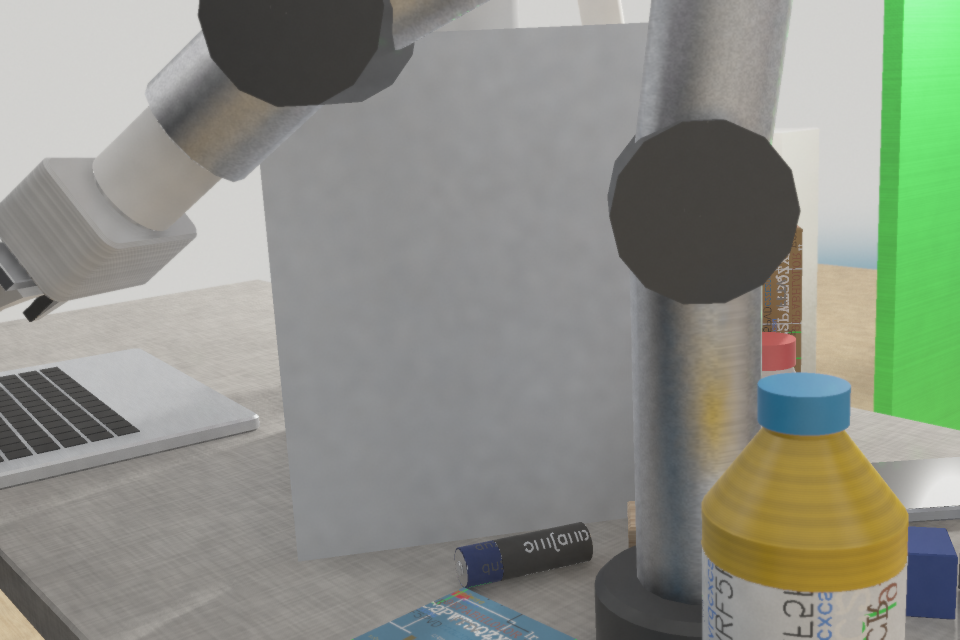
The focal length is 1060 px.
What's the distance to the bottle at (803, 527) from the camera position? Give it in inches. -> 13 inches or so.
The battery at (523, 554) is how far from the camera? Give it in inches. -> 21 inches.
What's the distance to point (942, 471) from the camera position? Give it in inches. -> Roughly 25 inches.
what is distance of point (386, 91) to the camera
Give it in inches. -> Point (386, 91) sits about 21 inches away.
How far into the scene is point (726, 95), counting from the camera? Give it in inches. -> Approximately 15 inches.
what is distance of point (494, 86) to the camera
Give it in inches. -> 22 inches, roughly.
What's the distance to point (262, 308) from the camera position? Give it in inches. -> It's roughly 51 inches from the lens.
